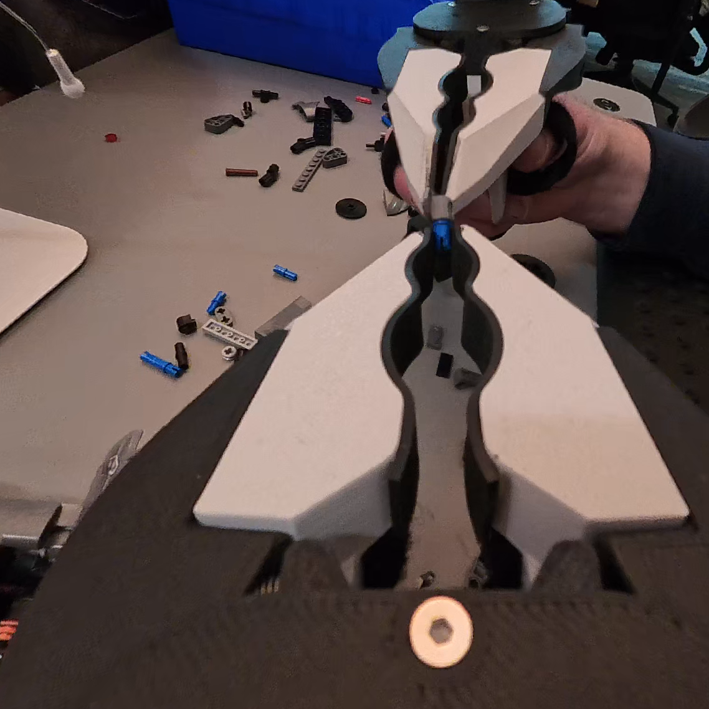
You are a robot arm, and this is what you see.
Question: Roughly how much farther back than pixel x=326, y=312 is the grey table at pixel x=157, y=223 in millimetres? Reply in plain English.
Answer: The depth offset of the grey table at pixel x=157, y=223 relative to pixel x=326, y=312 is 265 mm.

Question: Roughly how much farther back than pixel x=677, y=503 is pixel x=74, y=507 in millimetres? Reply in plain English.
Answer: The depth offset of pixel x=74, y=507 relative to pixel x=677, y=503 is 182 mm.

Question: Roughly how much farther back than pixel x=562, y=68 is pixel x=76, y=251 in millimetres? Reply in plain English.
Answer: The depth offset of pixel x=76, y=251 relative to pixel x=562, y=68 is 170 mm.

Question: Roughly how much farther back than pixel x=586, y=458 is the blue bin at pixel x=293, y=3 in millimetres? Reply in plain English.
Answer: The depth offset of the blue bin at pixel x=293, y=3 relative to pixel x=586, y=458 is 400 mm.

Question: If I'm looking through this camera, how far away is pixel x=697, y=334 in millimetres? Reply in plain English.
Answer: From where the picture was taken, pixel x=697, y=334 is about 298 mm away.

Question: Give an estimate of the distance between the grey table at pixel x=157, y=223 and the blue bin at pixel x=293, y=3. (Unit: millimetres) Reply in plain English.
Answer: Measured point to point, the grey table at pixel x=157, y=223 and the blue bin at pixel x=293, y=3 are 283 mm apart.

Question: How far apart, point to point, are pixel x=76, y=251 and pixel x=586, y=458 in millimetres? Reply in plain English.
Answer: The straight-line distance between pixel x=76, y=251 and pixel x=586, y=458 is 348 mm.

